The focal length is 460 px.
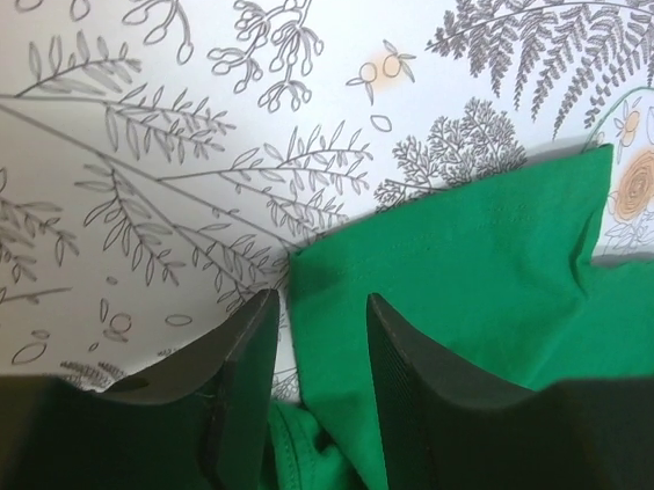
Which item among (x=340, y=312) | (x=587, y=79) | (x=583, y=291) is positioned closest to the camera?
(x=340, y=312)

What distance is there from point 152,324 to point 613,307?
28.1 cm

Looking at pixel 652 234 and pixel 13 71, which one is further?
pixel 652 234

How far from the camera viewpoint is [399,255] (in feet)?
0.56

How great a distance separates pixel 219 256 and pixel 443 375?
0.08m

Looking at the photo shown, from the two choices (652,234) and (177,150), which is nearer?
(177,150)

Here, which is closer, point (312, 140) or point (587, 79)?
point (312, 140)

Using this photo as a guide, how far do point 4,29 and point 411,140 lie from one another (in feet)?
0.38

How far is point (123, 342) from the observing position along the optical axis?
132mm

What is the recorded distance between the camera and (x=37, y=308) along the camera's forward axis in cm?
11.6

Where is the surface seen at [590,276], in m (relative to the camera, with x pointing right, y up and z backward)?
(0.140, -0.017, -0.240)

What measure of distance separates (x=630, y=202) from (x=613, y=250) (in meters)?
0.03

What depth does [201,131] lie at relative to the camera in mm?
121

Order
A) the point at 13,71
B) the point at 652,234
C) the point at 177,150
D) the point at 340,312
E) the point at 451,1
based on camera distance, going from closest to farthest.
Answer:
the point at 13,71 < the point at 177,150 < the point at 451,1 < the point at 340,312 < the point at 652,234

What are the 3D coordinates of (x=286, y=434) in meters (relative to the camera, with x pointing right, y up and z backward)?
(-0.014, -0.067, -0.160)

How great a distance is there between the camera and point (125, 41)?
0.10m

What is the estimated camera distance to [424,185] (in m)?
0.17

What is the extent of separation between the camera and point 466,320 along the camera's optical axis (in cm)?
20.5

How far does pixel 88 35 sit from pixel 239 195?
0.05 metres

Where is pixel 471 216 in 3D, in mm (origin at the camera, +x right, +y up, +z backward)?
(57, 12, -181)

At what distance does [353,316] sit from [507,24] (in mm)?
118

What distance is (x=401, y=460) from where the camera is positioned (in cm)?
8.3

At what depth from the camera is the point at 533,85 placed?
0.581ft
